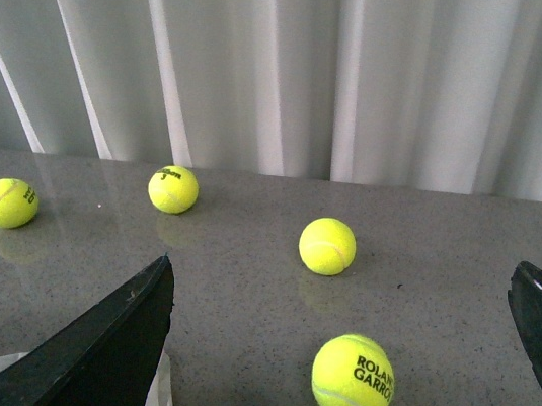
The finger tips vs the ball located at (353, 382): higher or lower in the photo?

higher

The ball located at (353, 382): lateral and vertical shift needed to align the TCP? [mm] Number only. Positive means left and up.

(-30, -211)

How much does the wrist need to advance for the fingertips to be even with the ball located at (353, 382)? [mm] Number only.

108

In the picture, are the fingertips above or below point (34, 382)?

above

